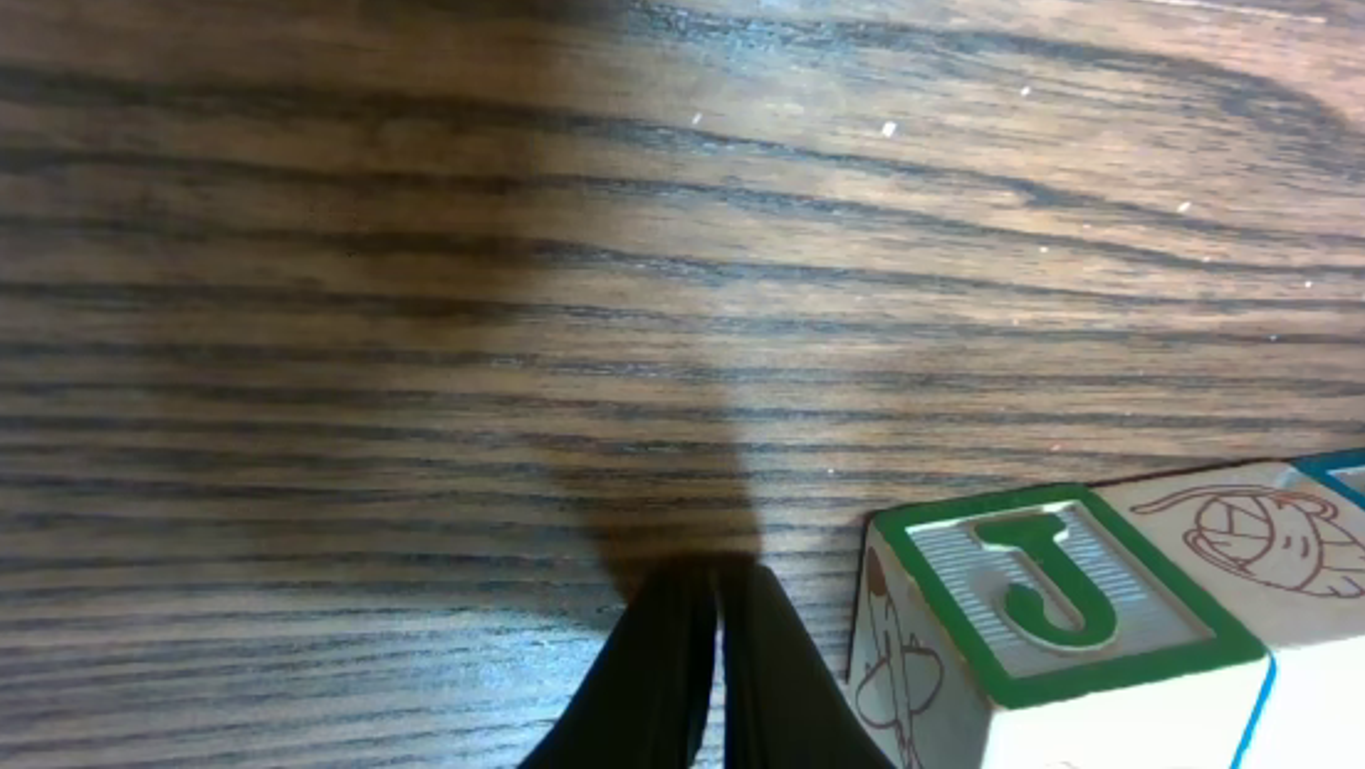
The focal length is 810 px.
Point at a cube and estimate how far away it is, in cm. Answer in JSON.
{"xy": [1052, 656], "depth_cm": 7.7}
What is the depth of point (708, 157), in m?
0.075
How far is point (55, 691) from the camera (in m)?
0.083
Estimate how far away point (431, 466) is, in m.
0.082
